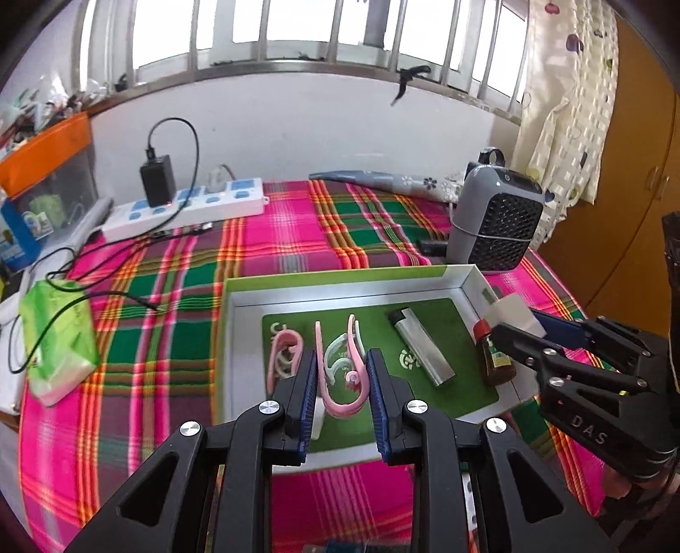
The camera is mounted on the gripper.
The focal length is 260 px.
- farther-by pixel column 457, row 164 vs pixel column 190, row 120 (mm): 235
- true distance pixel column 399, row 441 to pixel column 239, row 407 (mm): 132
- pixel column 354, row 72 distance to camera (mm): 394
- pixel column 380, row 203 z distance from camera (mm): 387
